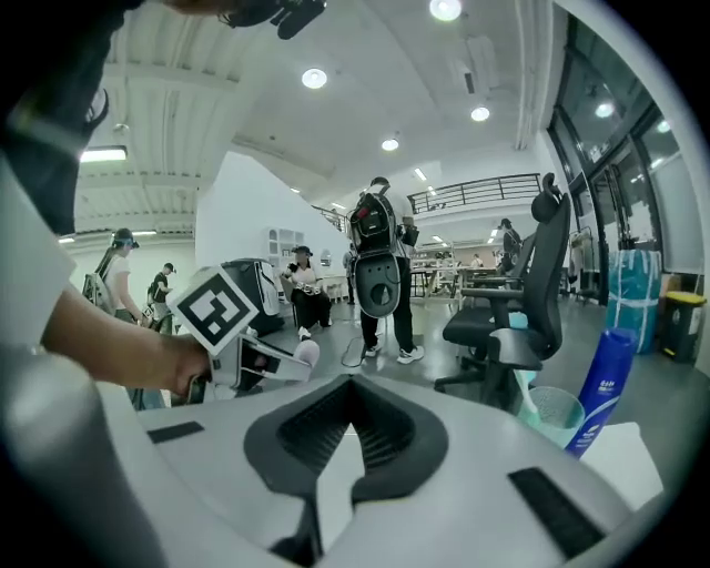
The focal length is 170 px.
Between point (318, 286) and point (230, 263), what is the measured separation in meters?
1.118

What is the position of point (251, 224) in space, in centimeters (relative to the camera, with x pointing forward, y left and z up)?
(257.0, 184.1, 115.6)

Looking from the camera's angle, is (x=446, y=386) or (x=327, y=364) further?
(x=327, y=364)

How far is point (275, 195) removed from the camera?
2.974 meters

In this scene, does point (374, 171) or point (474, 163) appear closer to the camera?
point (474, 163)

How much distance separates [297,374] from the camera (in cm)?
20.7

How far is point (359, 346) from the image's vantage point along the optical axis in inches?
62.14

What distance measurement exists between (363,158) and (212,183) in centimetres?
468.3

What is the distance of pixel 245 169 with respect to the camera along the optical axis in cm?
243.2

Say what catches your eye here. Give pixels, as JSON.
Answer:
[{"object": "green cup", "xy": [553, 411]}]

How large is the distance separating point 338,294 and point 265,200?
2.711 m

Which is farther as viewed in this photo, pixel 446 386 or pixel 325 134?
pixel 325 134

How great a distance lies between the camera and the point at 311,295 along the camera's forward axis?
202.7cm

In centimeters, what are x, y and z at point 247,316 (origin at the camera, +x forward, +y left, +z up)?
(14.9, 10.7, -2.6)

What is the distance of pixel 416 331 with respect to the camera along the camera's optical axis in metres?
1.847

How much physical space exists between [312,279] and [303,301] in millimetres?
332

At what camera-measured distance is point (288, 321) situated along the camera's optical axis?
8.804ft

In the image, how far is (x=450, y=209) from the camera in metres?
4.243
